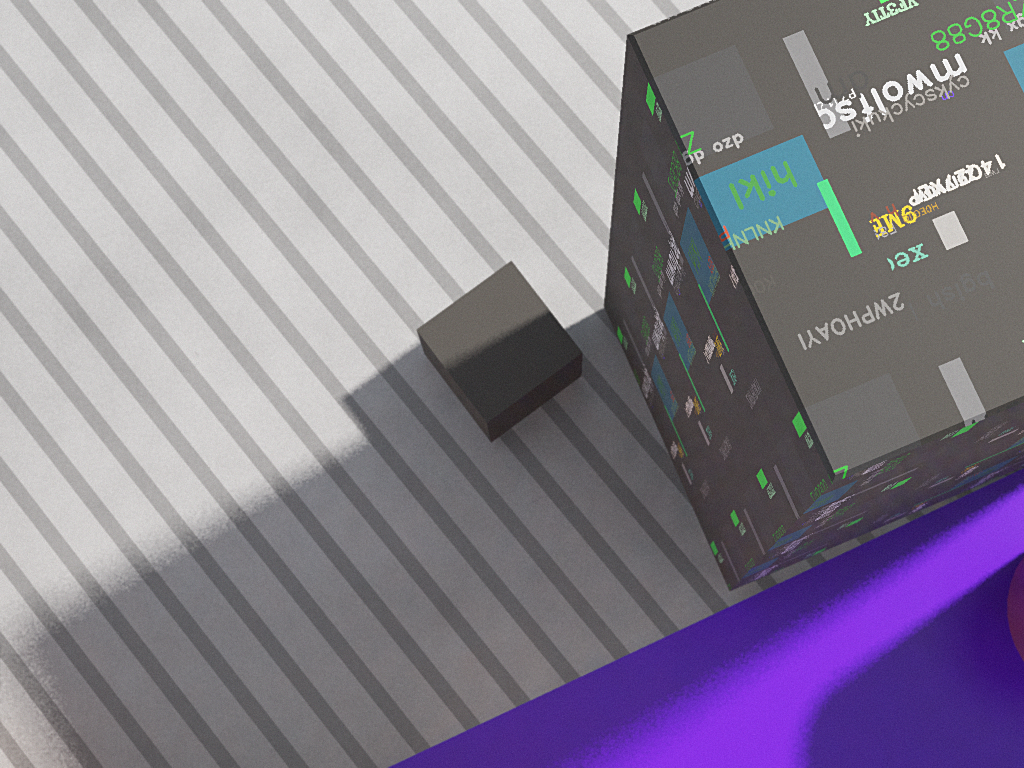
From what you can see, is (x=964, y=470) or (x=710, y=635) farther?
(x=710, y=635)

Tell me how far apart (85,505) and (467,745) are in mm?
104

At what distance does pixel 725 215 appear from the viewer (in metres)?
0.28

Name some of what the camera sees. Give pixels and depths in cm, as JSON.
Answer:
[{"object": "cube", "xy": [501, 351], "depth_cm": 42.3}]

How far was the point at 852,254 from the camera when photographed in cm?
27.5

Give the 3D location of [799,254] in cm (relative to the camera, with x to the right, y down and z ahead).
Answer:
(4.1, -1.9, 27.5)

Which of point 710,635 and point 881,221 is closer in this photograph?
point 881,221

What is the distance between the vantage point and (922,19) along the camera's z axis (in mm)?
281

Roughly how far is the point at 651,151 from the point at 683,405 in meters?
0.09

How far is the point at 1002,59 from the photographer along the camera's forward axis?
0.28 m

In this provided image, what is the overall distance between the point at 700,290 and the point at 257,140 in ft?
0.60

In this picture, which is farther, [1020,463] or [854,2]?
[1020,463]

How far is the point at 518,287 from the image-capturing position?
42.6 cm

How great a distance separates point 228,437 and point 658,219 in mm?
159

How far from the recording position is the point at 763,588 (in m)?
0.44

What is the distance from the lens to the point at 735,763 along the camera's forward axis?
430 mm

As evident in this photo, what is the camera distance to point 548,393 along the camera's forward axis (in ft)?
1.44

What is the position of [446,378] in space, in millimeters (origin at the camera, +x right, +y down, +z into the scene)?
(-15, -1, 439)
